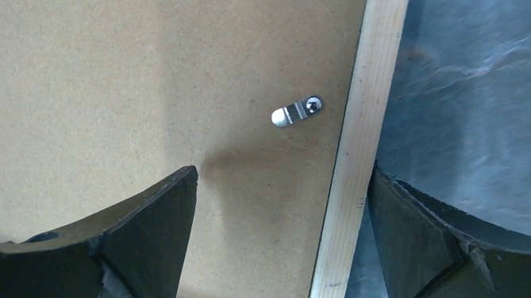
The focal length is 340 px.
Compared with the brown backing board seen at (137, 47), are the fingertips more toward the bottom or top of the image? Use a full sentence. The fingertips are closer to the bottom edge than the brown backing board seen at (137, 47).
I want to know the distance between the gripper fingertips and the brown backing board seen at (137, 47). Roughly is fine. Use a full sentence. The gap between the jaw tips and the brown backing board seen at (137, 47) is about 90 millimeters.
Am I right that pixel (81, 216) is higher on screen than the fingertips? No.
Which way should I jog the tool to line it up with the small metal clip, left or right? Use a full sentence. In this image, the small metal clip sits on the gripper's right.
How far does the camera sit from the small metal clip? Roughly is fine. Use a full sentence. The z-distance from the camera to the small metal clip is 151 millimeters.
